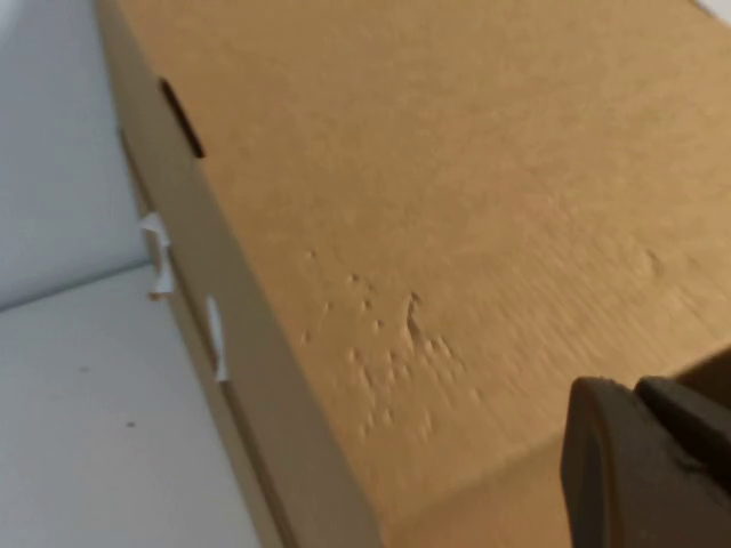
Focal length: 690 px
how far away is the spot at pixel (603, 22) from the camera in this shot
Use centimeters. 32.0 cm
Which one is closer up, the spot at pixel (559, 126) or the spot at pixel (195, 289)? The spot at pixel (559, 126)
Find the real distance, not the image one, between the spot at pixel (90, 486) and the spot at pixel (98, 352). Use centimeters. 10.3 cm
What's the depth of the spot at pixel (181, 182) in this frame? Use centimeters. 30.3 cm
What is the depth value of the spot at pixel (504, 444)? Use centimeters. 19.6 cm
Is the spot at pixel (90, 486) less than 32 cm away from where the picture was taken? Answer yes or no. No
